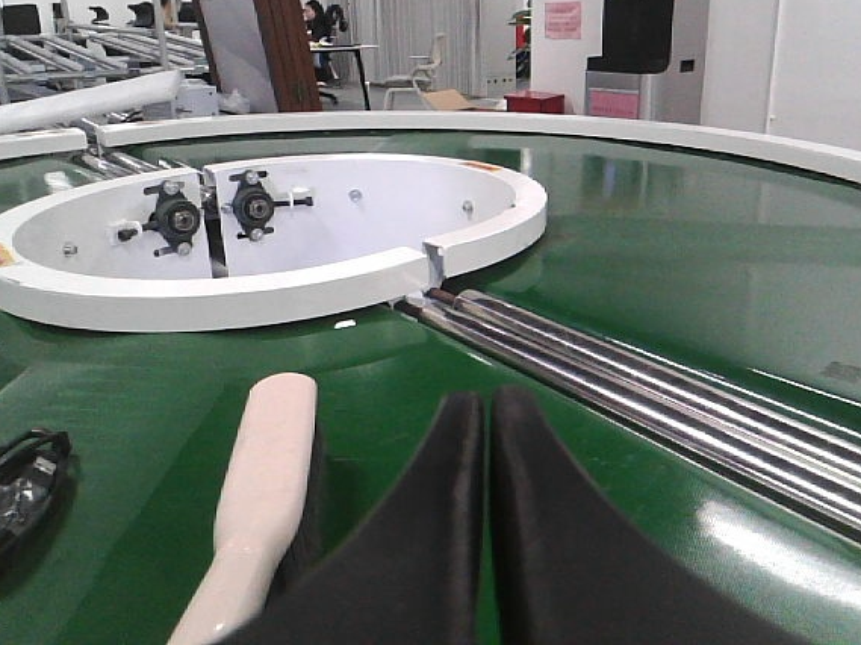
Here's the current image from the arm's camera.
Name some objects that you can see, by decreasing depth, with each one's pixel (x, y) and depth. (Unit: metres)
- black metal valve: [177, 220], 1.023 m
- white plastic handle: [261, 504], 0.317 m

